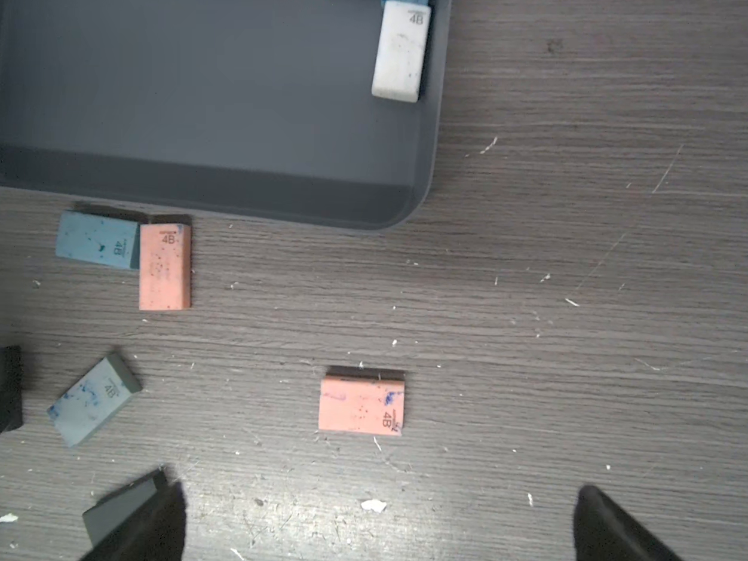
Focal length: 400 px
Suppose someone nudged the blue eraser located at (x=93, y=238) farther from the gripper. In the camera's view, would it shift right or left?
Left
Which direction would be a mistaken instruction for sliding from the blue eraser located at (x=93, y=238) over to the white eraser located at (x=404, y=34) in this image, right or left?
Left
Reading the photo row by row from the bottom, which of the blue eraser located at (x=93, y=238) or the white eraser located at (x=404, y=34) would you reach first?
The blue eraser
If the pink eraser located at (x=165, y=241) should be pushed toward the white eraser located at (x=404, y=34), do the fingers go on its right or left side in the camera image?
Left
